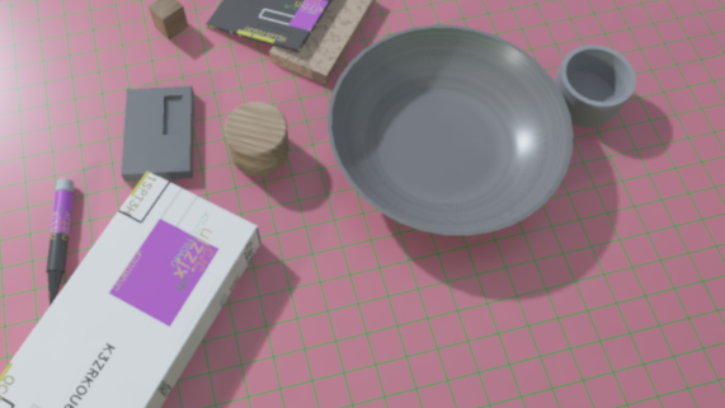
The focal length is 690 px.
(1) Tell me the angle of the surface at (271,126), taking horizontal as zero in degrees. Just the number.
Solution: 0
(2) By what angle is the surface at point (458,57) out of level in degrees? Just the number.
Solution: 43
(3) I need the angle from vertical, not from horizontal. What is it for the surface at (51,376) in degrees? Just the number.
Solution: 90
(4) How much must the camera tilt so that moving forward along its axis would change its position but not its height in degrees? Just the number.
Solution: 65
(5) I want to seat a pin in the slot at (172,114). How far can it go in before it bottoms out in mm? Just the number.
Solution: 3
